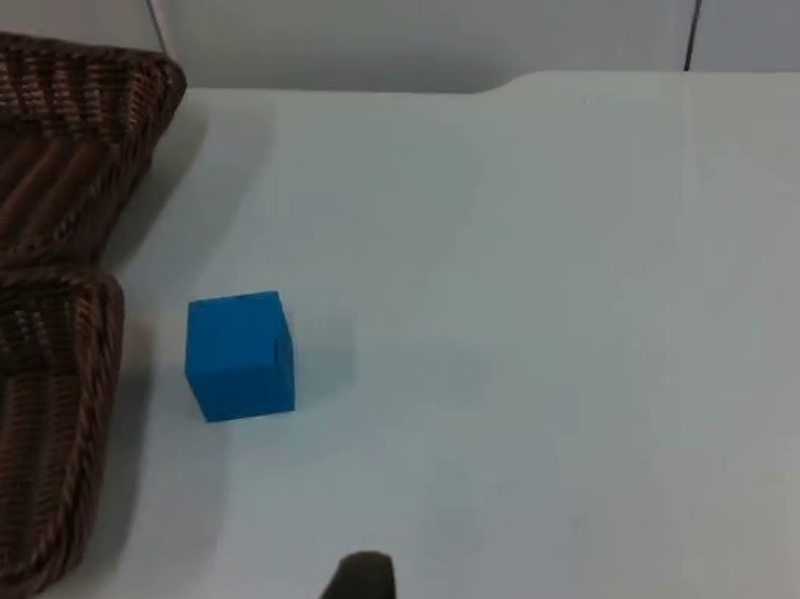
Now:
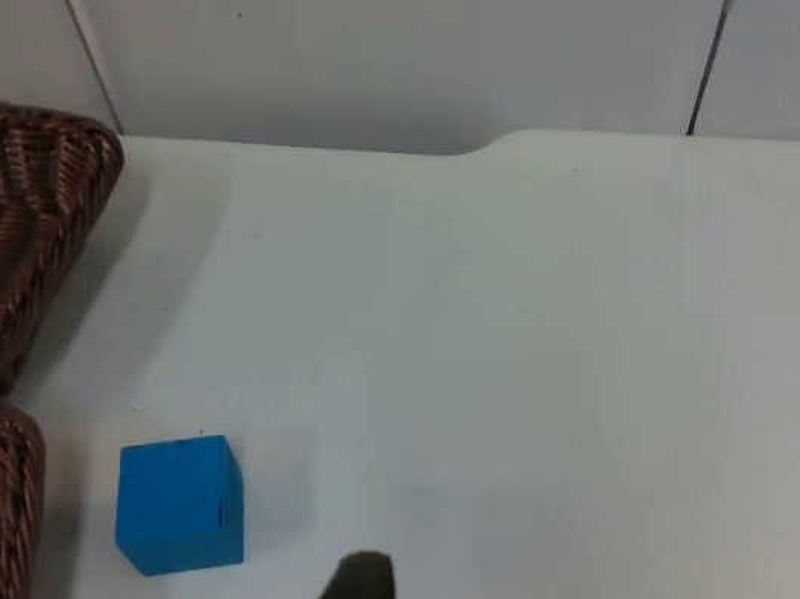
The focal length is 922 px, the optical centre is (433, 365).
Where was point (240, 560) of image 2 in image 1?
[292, 408]
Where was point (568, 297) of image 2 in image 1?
[582, 200]
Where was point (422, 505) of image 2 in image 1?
[454, 364]
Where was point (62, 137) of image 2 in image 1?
[134, 69]
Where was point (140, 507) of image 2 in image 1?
[206, 346]
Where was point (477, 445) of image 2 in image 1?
[502, 316]
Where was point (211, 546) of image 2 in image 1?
[267, 388]
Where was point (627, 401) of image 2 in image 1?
[637, 279]
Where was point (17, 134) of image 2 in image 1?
[94, 69]
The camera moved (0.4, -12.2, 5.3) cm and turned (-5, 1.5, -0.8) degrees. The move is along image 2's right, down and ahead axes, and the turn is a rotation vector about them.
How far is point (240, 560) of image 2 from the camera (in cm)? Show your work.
In image 1: (292, 408)
Lens distortion: small
With the camera's turn undone = (292, 408) rotated by (5, -1.5, 0.8) degrees = (267, 325)
Parallax in y = 325 - 560 = -235 px
Pixels from centre = 325 - 365 = -40 px
Depth = (focal length · move down - pixels from centre · move ahead) / parallax = (922 · (-12.2) - (-40) · 5.3) / (-235) = (-11248.4 - (-212)) / (-235) = -11036.4 / (-235) = 47.0 cm
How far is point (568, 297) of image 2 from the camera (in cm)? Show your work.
In image 1: (582, 200)
Lens distortion: small
With the camera's turn undone = (582, 200) rotated by (5, -1.5, 0.8) degrees = (563, 118)
Parallax in y = 118 - 297 = -179 px
Pixels from centre = 118 - 365 = -247 px
Depth = (focal length · move down - pixels from centre · move ahead) / parallax = (922 · (-12.2) - (-247) · 5.3) / (-179) = (-11248.4 - (-1309.1)) / (-179) = -9939.3 / (-179) = 55.5 cm
